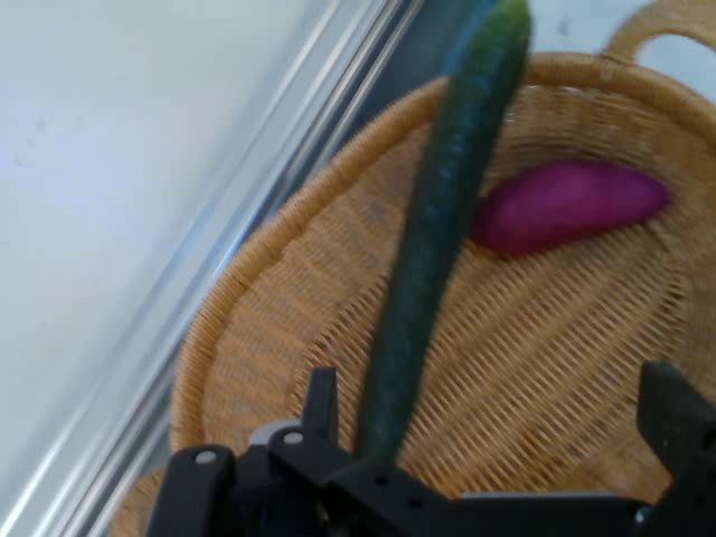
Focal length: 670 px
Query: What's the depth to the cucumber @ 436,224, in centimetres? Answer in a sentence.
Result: The estimated depth of the cucumber @ 436,224 from the camera is 38.5 centimeters.
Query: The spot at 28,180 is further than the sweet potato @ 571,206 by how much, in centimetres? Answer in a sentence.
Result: Behind the sweet potato @ 571,206, at a greater camera distance, sits the spot at 28,180, by 11.3 centimeters.
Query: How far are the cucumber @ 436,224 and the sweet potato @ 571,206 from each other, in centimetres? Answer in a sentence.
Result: The straight-line distance between the cucumber @ 436,224 and the sweet potato @ 571,206 is 7.8 centimeters.
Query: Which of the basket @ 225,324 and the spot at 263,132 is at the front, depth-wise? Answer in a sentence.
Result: Comparing the basket @ 225,324 with the spot at 263,132, the nearer to the camera is the basket @ 225,324.
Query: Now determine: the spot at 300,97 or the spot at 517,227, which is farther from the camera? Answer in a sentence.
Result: Of the pair the spot at 300,97 and the spot at 517,227, the one farther out is the spot at 300,97.
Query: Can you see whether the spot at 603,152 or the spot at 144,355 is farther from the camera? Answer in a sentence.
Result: Of the spot at 603,152 and the spot at 144,355, the more remote from the camera is the spot at 144,355.
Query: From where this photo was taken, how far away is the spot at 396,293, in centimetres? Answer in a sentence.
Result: The distance from the camera to the spot at 396,293 comes out to 39.3 centimeters.
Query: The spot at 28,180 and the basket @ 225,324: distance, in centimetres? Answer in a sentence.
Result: The real-world distance between the spot at 28,180 and the basket @ 225,324 is approximately 19.9 centimeters.
